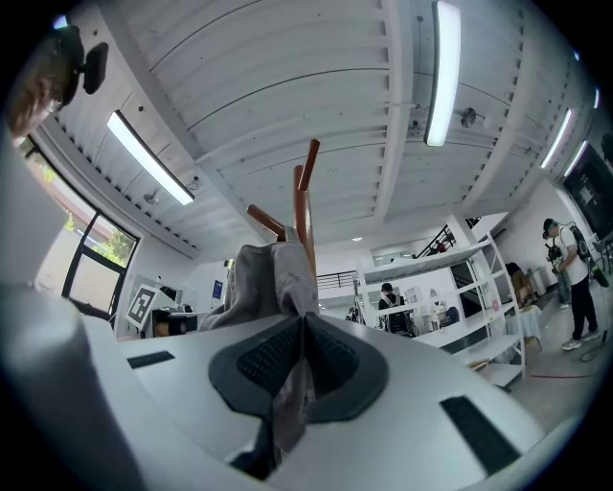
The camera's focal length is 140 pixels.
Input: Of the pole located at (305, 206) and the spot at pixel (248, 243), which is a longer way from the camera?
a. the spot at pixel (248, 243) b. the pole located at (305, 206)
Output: a
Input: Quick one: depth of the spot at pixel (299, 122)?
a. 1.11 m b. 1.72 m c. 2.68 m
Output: a
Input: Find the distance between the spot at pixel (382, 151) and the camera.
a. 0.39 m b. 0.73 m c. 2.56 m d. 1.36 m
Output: d
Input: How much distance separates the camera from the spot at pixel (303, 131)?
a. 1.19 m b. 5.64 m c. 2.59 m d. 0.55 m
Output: a
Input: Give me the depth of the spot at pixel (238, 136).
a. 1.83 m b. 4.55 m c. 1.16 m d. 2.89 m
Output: c
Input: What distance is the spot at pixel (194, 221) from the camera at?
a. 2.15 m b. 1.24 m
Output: a
